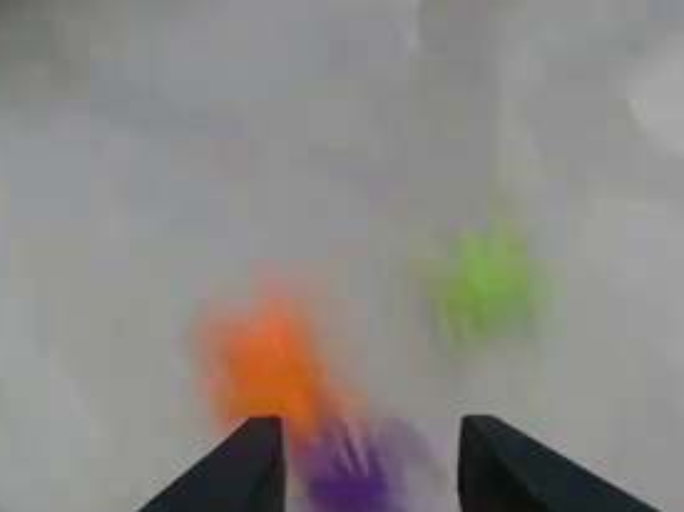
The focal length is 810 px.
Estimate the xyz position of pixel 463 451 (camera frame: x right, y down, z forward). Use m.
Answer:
(0.015, 0.025, 0.102)

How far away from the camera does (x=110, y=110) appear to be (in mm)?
211

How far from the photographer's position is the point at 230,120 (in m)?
0.205

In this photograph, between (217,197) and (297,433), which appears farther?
(217,197)

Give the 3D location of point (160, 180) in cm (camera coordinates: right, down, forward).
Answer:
(-4.4, -1.8, 19.4)

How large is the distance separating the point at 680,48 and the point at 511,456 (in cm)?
15.4

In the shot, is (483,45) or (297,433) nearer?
(297,433)

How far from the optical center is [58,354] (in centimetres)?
16.4

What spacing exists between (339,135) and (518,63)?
0.166ft

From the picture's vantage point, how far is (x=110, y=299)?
0.566 ft

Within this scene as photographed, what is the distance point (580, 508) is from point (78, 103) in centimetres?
17.9

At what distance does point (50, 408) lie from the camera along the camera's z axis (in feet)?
0.511

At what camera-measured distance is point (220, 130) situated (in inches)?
7.97

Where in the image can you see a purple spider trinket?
[351,480]

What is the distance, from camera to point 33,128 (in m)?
0.210

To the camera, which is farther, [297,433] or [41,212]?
[41,212]

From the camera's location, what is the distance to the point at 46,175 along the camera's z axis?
0.198m
